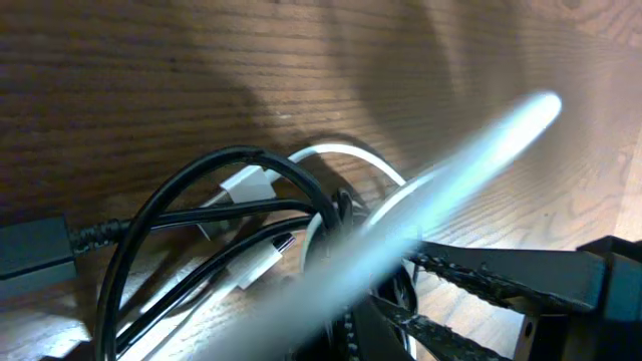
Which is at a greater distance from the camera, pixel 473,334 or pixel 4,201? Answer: pixel 473,334
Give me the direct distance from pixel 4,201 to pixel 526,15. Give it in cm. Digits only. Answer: 27.4
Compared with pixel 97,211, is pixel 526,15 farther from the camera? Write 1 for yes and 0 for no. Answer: 1
